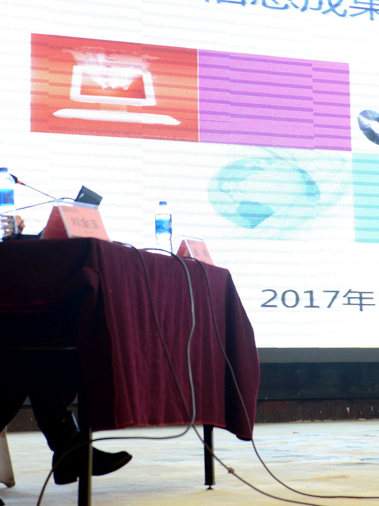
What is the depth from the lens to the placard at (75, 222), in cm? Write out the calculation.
Edges: (41, 235), (108, 237)
Physical size parallel to the image plane ≈ 16.7 cm
Size in the image = √((108 - 41)² + (237 - 235)²) = 67 px
Focal length ≈ 1110 px
Distance = focal length · physical size / size in the image = 1110 · 16.7 / 67 = 276.7 cm
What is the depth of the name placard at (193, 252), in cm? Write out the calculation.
Edges: (175, 253), (214, 263)
Physical size parallel to the image plane ≈ 14.2 cm
Size in the image = √((214 - 175)² + (263 - 253)²) = 40 px
Distance = focal length · physical size / size in the image = 1110 · 14.2 / 40 = 394.1 cm
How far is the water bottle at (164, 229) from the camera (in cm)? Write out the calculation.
Edges: (163, 200), (163, 249)
Physical size parallel to the image plane ≈ 17.3 cm
Size in the image = 249 - 200 = 49 px
Distance = focal length · physical size / size in the image = 1110 · 17.3 / 49 = 391.9 cm
